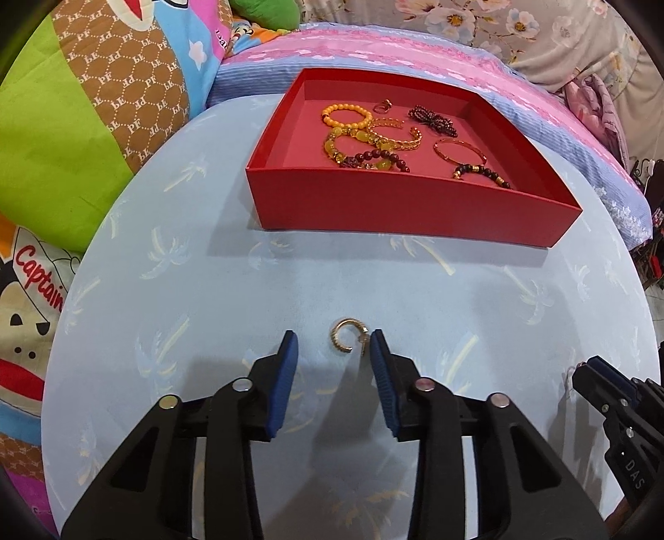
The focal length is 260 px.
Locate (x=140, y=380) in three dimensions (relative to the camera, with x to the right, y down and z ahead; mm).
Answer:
(-109, 63, 105)

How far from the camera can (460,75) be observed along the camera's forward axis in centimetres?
35.5

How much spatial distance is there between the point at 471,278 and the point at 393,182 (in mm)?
80

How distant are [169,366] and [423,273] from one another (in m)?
0.157

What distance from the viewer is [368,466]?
9.3 cm

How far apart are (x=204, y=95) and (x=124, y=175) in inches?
8.15

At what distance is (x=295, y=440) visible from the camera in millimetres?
99

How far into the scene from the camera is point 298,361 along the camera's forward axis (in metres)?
0.120

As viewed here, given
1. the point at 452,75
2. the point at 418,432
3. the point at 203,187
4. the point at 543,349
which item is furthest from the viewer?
the point at 452,75

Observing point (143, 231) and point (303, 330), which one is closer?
point (303, 330)

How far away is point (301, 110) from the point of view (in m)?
0.262

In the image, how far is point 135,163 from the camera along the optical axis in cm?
20.6

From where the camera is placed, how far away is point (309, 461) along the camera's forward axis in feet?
0.308

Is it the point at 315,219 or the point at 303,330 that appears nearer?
the point at 303,330

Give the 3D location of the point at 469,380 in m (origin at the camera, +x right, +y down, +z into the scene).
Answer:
(0.074, 0.059, 0.114)

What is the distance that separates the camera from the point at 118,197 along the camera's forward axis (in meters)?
0.183

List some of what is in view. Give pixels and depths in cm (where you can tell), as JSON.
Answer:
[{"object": "gold hoop earring", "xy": [346, 341]}, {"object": "red tray", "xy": [407, 207], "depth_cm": 13.9}, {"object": "pale blue palm-print table", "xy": [174, 290], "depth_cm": 13.6}]

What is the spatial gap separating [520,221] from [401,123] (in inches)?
6.71
